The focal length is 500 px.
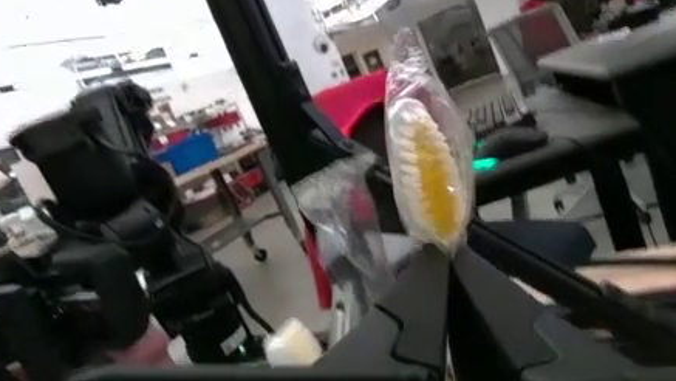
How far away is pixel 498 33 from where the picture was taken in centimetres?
242.1

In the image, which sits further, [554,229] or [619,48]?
[554,229]

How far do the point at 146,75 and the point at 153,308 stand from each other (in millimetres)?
5141

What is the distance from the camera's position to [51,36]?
468.5 cm

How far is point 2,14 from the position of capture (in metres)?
4.345

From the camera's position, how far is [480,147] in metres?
0.786

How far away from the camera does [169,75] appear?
536.5 centimetres

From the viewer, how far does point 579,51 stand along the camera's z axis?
3.280 ft

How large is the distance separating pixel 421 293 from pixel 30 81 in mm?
5245

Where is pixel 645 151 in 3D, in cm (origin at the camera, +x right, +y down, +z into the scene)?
(46.2, -5.9, 70.0)

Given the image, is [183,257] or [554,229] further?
[554,229]

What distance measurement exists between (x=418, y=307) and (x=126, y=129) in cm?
55.3

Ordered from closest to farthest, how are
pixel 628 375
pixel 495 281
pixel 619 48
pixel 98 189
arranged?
1. pixel 628 375
2. pixel 495 281
3. pixel 98 189
4. pixel 619 48

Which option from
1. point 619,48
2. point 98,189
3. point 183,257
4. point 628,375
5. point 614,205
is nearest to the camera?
point 628,375

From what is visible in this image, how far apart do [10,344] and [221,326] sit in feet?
0.915

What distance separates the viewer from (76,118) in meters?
0.397

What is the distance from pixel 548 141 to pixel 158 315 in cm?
58.0

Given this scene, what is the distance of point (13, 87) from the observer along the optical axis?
4.437 meters

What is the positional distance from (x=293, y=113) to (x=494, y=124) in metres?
0.594

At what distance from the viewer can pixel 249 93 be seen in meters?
0.412

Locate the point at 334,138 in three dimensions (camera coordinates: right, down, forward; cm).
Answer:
(-0.1, -4.1, 39.9)

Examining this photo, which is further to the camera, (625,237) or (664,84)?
(625,237)

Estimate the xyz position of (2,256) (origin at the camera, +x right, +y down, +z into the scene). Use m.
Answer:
(-0.205, 0.040, 0.335)
